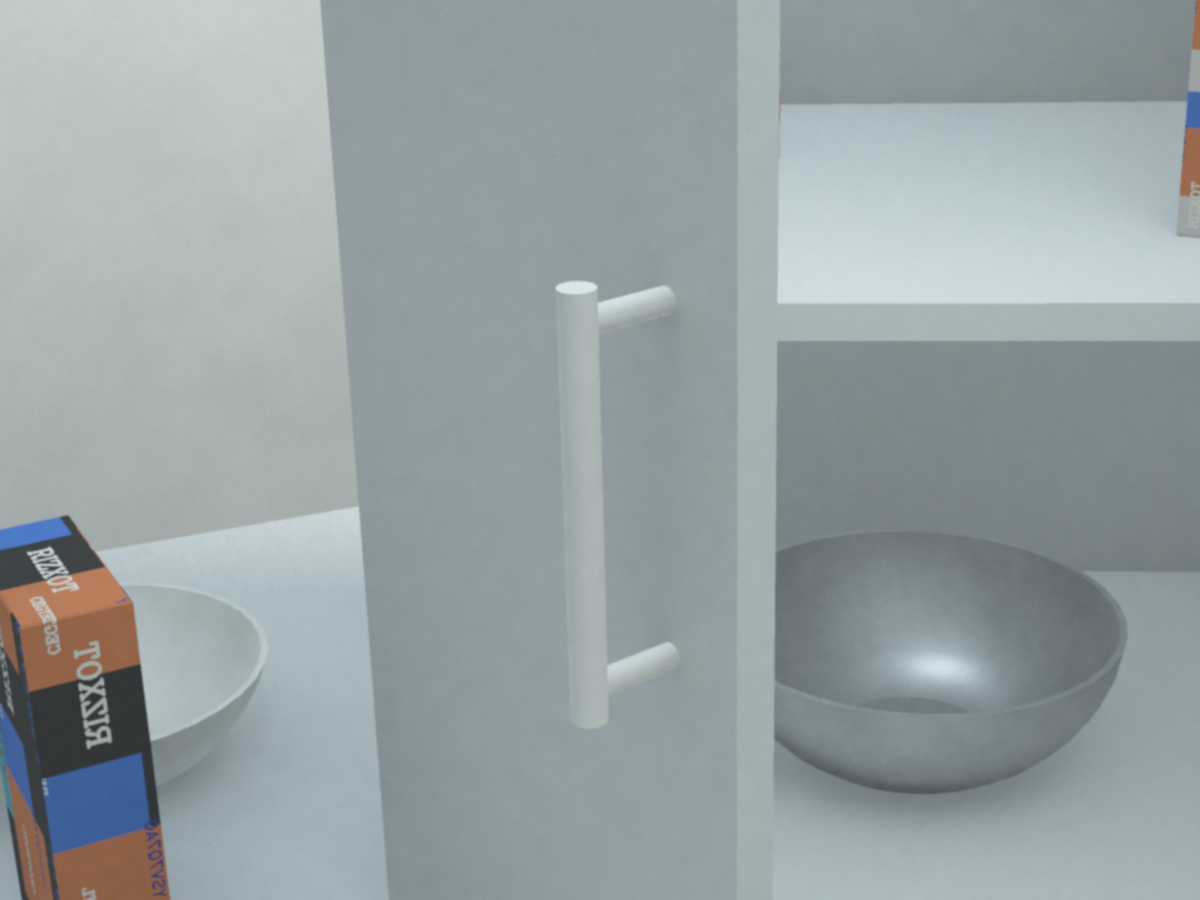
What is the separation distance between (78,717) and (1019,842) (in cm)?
37.6

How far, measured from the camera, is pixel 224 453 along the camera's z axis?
4.608 ft

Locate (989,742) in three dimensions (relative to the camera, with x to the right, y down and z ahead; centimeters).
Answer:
(15.4, 11.5, 80.1)

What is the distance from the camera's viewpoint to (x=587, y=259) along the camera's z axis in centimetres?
57.2

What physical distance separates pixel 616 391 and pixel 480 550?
0.107 meters

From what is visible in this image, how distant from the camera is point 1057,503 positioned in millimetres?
1041

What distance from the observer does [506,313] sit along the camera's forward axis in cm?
61.3

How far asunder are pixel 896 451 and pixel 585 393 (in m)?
0.527

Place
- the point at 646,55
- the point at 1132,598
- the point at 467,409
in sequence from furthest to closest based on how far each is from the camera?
the point at 1132,598
the point at 467,409
the point at 646,55

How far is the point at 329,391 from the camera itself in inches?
55.78

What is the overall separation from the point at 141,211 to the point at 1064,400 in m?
0.628

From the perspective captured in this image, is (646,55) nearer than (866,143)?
Yes

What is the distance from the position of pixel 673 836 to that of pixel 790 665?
323mm

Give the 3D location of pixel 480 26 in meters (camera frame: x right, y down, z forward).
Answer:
(-0.034, -0.122, 0.585)

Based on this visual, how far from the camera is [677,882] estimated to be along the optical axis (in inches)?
24.28

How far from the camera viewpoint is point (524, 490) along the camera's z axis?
2.067 ft

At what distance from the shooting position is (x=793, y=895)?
0.794 metres

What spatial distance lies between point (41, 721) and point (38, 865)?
85mm

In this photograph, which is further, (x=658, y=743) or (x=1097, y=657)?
(x=1097, y=657)

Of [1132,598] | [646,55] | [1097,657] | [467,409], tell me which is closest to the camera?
[646,55]

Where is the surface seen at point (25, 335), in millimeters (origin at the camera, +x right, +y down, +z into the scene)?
(-375, -75, 1326)

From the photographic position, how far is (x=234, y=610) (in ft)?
3.141

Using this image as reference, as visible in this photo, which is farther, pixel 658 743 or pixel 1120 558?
pixel 1120 558
